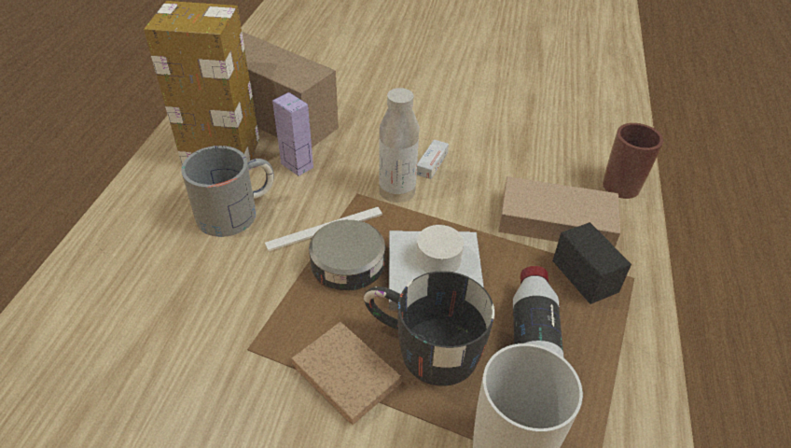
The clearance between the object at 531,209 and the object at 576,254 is 1.0 cm.
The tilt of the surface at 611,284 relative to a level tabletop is 90 degrees.
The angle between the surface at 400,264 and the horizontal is 0 degrees.
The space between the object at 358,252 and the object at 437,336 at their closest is 4.0 cm.
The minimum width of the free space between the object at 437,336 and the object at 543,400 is 3.7 cm.
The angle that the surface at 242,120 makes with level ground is 90 degrees.
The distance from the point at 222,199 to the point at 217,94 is 13.5 cm.
